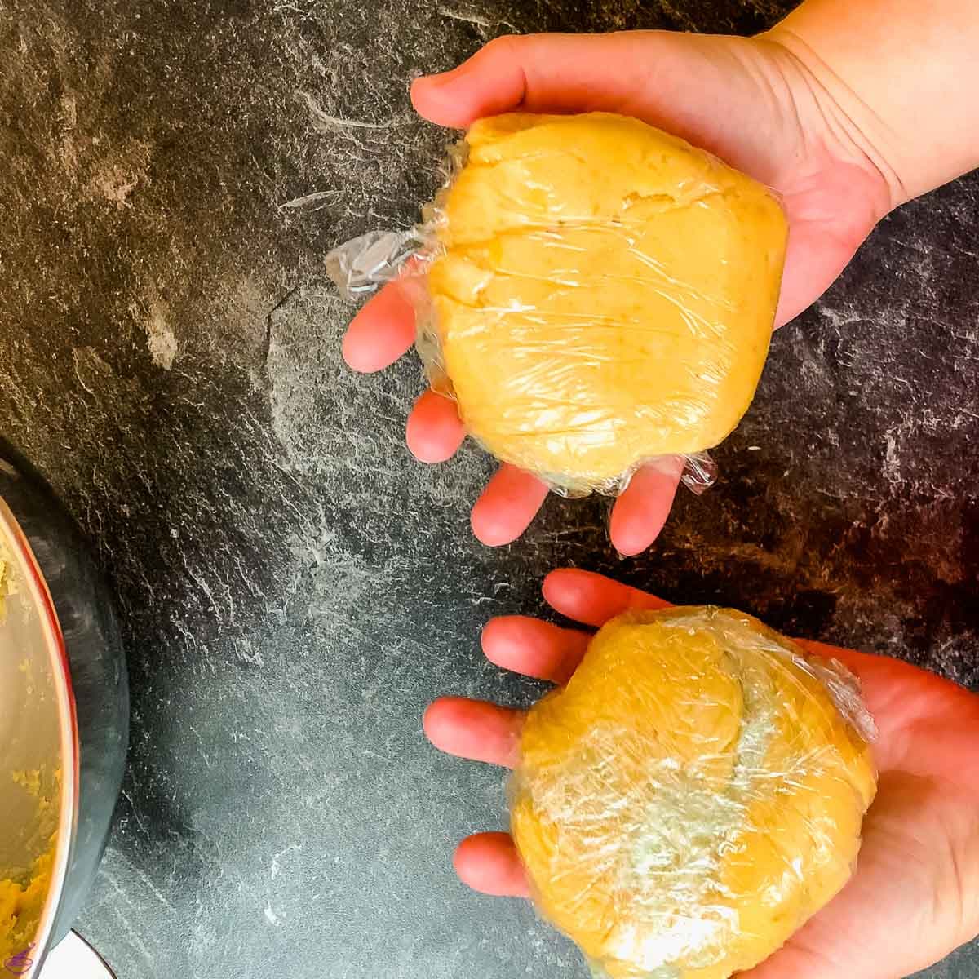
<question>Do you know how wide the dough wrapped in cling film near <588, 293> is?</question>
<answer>Probably around 97 millimetres.</answer>
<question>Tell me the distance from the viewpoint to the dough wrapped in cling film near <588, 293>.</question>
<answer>357 millimetres or so.</answer>
